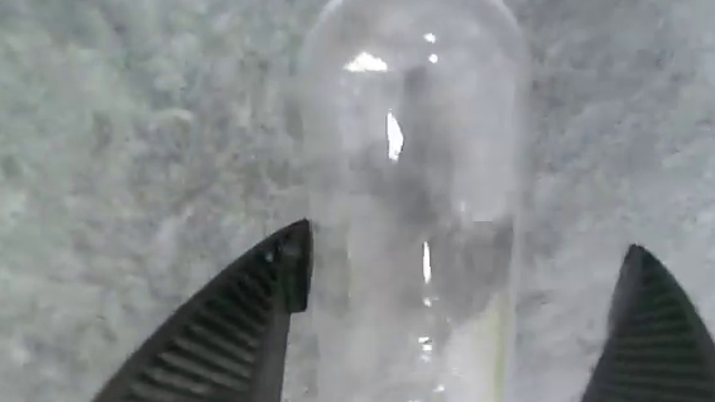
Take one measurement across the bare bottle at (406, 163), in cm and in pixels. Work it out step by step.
True size ≈ 5.2 cm
Opposite edges: (303, 163), (526, 163)
Size in the image = 526 − 303 = 223 px
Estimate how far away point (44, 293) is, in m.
0.130
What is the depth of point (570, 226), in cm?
14.5
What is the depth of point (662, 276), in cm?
11.0
